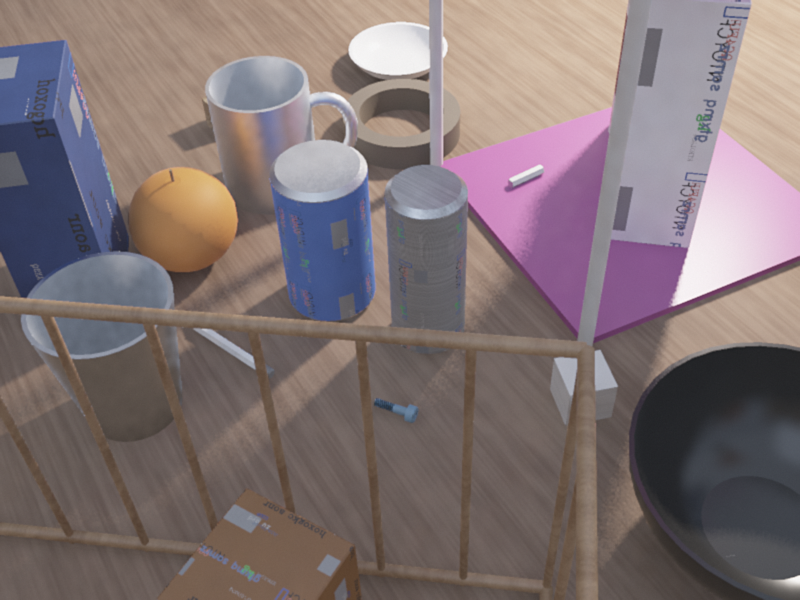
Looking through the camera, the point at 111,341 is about 64.7 centimetres away.
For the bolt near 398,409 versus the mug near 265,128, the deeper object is the mug.
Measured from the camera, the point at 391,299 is 65.4 centimetres away.
